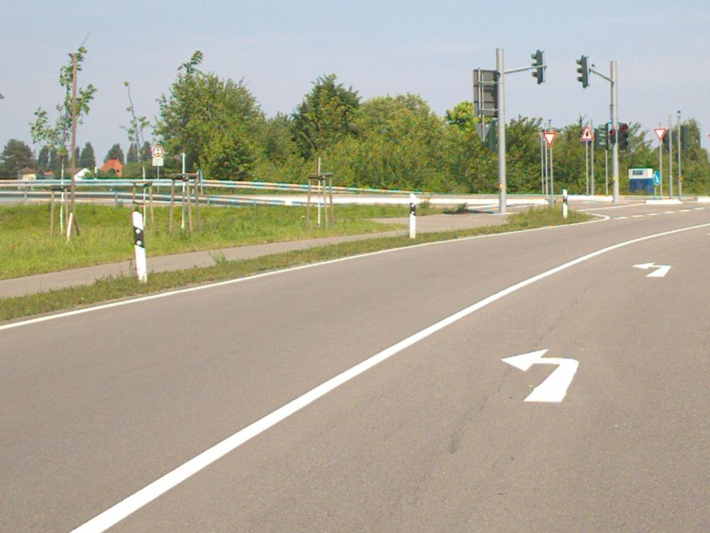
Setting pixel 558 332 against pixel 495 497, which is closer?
pixel 495 497

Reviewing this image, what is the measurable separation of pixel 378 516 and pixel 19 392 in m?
6.26

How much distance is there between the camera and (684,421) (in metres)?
14.8

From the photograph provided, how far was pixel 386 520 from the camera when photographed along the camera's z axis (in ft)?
34.2

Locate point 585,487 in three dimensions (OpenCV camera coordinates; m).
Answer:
(1.13, 1.08, 11.57)

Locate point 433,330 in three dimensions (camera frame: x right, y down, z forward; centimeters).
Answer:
(77, 62, 2298)

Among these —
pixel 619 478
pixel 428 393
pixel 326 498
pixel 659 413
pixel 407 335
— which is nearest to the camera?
pixel 326 498

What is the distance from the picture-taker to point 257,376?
1767 centimetres

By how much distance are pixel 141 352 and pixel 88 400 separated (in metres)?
4.26

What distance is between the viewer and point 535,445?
525 inches

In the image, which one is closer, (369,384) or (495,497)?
(495,497)

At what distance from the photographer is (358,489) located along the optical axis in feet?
37.6

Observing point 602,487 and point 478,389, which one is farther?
point 478,389

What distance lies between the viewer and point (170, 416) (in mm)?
14790

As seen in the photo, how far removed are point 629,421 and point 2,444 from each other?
156 inches

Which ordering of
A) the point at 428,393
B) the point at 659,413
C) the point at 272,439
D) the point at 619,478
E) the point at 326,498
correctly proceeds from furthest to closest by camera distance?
1. the point at 428,393
2. the point at 659,413
3. the point at 272,439
4. the point at 619,478
5. the point at 326,498

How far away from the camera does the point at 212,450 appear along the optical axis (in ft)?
43.2

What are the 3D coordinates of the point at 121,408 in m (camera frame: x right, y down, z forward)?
(-1.49, 0.90, 15.22)

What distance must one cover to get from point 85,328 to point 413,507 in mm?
12393

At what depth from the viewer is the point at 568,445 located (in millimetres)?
13314

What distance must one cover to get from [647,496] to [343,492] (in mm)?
1459

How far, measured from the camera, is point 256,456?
1271 centimetres

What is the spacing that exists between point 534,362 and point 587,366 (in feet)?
1.87
